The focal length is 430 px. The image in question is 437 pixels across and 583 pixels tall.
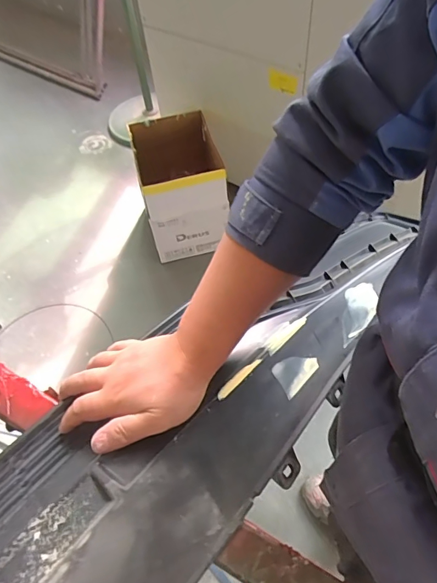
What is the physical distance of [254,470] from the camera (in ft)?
1.300

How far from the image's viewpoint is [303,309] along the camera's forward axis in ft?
1.521

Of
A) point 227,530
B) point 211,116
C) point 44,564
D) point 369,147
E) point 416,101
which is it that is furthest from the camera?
point 211,116

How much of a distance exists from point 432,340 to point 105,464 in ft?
0.918

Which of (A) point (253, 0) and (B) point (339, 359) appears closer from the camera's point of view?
(B) point (339, 359)

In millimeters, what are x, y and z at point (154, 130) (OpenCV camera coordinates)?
(-218, -548, 1461)

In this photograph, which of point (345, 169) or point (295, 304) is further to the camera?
point (295, 304)

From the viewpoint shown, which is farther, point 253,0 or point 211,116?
point 211,116

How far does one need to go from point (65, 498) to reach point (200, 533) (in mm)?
114

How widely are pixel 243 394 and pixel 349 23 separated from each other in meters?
1.004

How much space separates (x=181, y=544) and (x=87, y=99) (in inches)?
93.98

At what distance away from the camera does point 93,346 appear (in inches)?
56.06

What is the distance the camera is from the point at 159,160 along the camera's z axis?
148.1 cm

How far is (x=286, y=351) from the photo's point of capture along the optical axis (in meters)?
0.436

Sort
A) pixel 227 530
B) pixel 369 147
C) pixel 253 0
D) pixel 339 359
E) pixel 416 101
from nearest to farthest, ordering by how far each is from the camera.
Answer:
pixel 416 101 < pixel 369 147 < pixel 227 530 < pixel 339 359 < pixel 253 0

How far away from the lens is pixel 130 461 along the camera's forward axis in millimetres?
365

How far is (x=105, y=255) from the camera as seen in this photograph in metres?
1.631

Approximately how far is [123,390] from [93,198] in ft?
5.213

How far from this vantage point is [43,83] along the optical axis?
2.462 meters

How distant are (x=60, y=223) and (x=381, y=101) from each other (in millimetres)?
1677

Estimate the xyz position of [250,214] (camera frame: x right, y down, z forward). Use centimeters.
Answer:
(2.5, -6.1, 34.0)

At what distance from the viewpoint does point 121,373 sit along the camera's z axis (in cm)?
39.4

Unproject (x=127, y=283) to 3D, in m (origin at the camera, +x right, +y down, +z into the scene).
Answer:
(-0.323, -0.029, 1.543)
